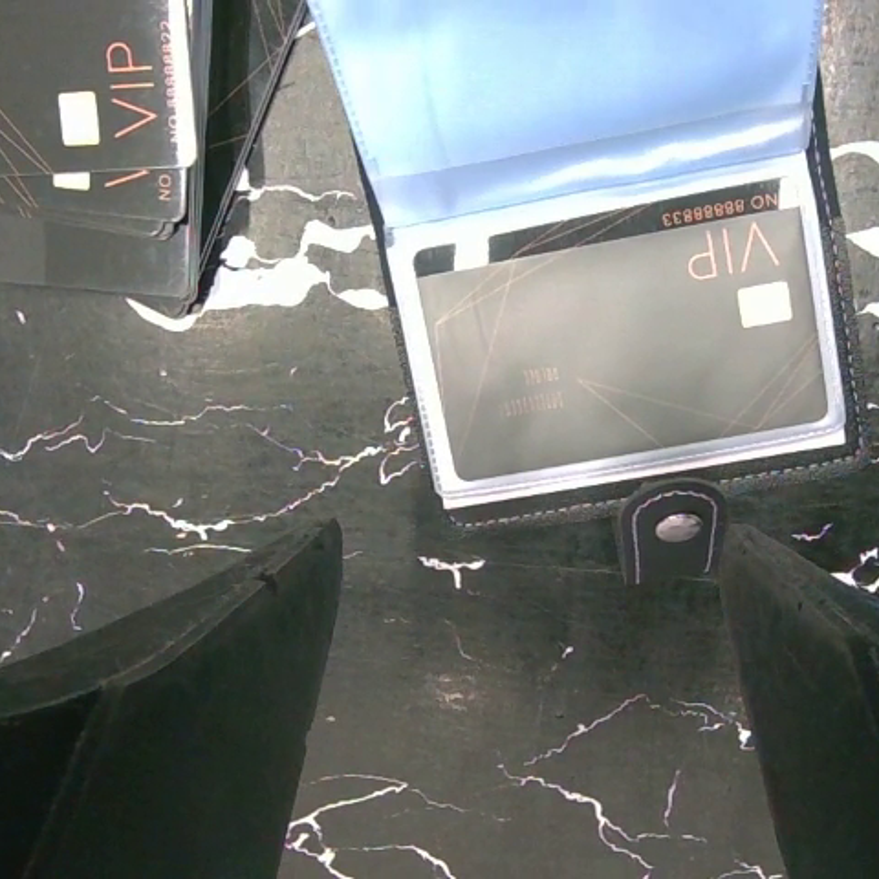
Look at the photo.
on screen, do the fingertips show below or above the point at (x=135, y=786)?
In the photo, the fingertips are above the point at (x=135, y=786).
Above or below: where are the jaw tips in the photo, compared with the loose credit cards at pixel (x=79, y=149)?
In the photo, the jaw tips are below the loose credit cards at pixel (x=79, y=149).
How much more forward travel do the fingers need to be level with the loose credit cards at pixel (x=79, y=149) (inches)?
Roughly 3.1 in ahead of the tips.
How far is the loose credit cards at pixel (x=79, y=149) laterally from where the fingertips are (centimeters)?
Roughly 9.9 cm to the left.
